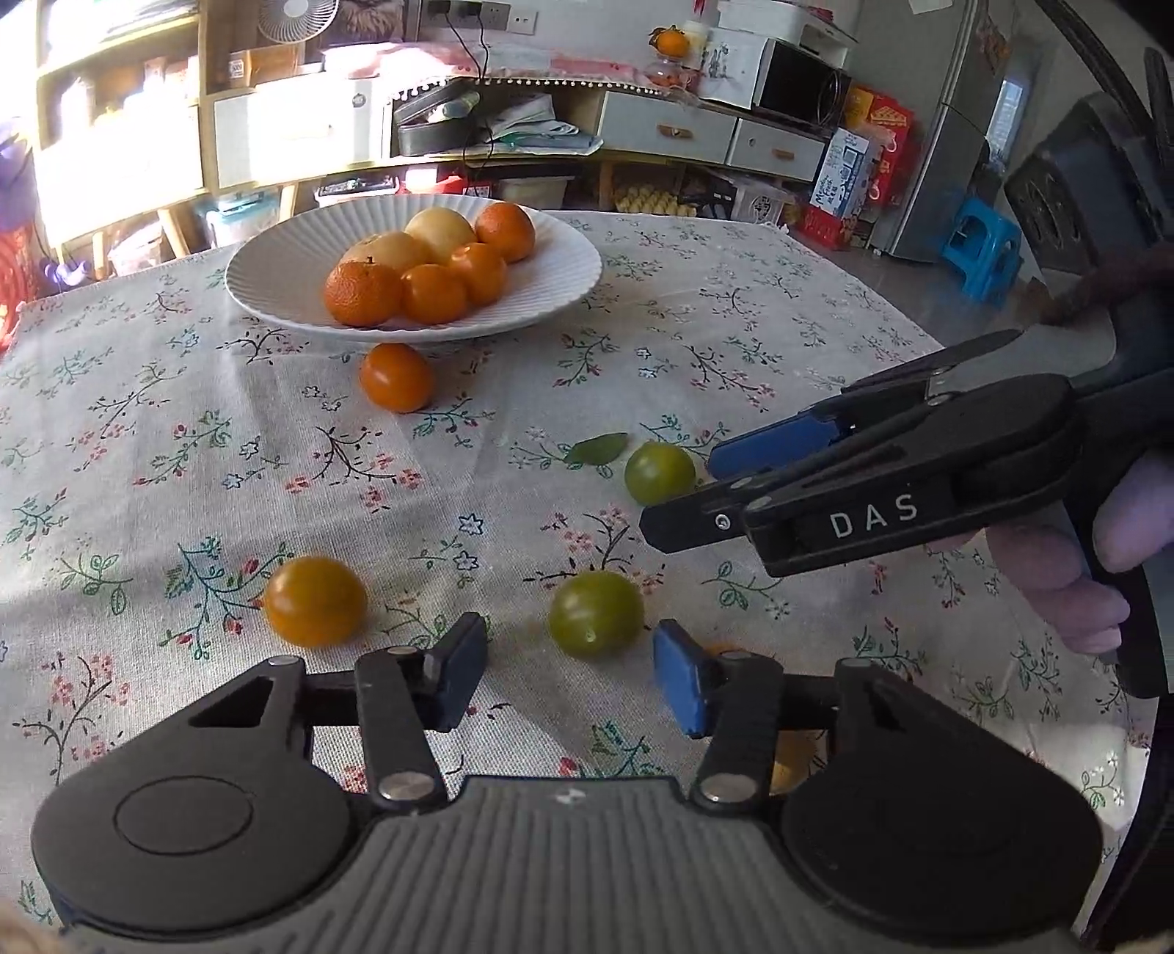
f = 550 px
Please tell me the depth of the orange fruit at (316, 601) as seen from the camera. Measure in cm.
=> Maybe 14.5cm.
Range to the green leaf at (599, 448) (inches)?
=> It's 9.3in away.
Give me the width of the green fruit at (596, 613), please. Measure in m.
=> 0.031m or so.
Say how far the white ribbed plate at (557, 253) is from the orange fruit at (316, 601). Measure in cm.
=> Best guess: 25.0cm.
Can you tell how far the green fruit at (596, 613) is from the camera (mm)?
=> Maybe 159mm.
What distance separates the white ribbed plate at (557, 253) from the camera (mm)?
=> 307mm.
